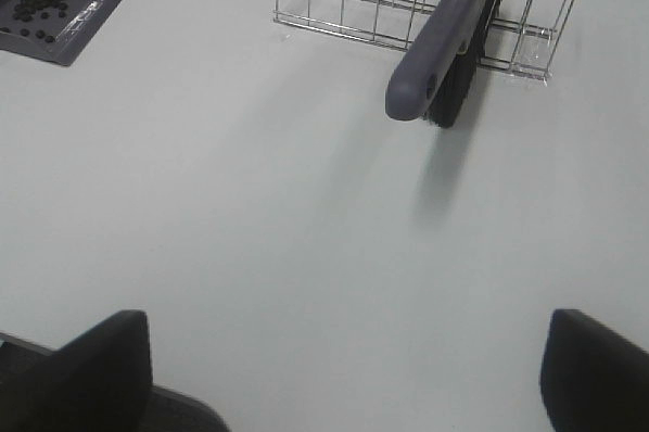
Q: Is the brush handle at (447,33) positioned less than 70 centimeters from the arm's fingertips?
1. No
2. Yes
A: 2
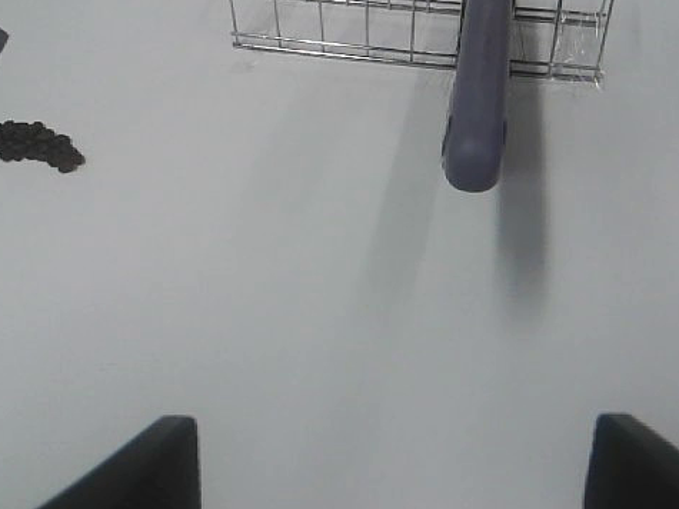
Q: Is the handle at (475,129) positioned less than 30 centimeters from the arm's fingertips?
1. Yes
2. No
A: 1
